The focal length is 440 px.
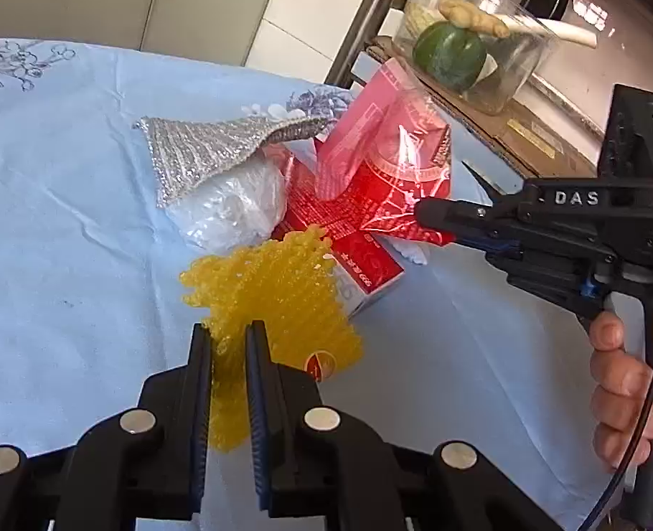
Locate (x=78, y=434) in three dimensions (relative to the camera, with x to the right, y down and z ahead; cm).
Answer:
(-8.7, 6.5, 13.6)

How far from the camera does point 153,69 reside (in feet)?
1.02

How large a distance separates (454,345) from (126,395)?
197 millimetres

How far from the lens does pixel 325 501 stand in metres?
0.07

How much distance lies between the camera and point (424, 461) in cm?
7.8

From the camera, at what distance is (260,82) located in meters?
0.37

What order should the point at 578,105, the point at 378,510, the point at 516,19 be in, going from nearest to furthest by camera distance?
1. the point at 378,510
2. the point at 516,19
3. the point at 578,105

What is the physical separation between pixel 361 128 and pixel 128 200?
134 millimetres

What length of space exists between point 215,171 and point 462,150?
423 millimetres

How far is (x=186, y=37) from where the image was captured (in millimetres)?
877

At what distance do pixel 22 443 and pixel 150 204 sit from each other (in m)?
0.15

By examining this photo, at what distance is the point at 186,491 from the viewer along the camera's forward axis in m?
0.06

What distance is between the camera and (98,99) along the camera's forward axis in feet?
0.88

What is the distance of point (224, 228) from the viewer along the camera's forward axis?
19.7 cm

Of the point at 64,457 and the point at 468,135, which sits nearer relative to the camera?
the point at 64,457

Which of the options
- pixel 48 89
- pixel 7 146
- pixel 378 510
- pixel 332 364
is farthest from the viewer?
pixel 48 89

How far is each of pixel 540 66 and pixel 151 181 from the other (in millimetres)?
821

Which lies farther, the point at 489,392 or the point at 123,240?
the point at 489,392

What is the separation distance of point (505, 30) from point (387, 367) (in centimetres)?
44.4

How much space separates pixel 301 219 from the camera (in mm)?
245

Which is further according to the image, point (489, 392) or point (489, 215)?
point (489, 392)

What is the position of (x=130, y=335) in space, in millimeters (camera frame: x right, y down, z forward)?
(-82, 31, 175)

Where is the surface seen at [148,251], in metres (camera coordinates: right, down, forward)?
(-0.089, -0.006, 0.208)
